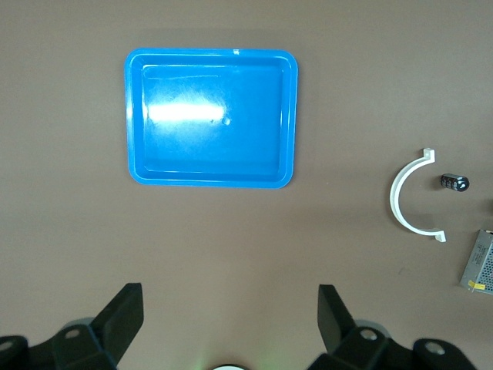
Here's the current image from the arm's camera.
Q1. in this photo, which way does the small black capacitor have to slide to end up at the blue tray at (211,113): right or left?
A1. Left

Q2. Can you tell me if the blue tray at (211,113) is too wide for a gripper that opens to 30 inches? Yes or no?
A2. No

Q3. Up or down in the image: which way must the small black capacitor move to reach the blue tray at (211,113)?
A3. Up

